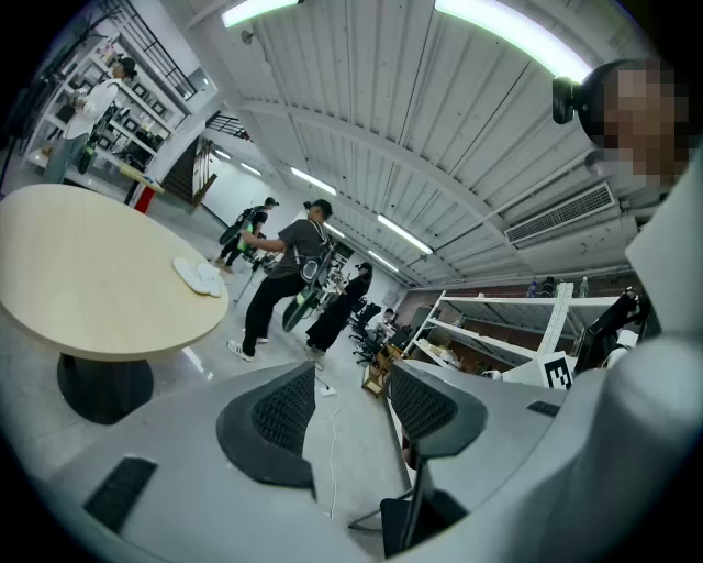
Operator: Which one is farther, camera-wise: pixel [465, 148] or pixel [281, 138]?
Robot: pixel [281, 138]
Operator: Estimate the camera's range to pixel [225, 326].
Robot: 1.66 m
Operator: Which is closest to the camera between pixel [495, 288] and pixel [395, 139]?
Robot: pixel [395, 139]
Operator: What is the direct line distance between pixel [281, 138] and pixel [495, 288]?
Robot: 5.83 m
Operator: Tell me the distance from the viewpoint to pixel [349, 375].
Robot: 2.64 m
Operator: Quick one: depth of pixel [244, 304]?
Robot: 2.42 m
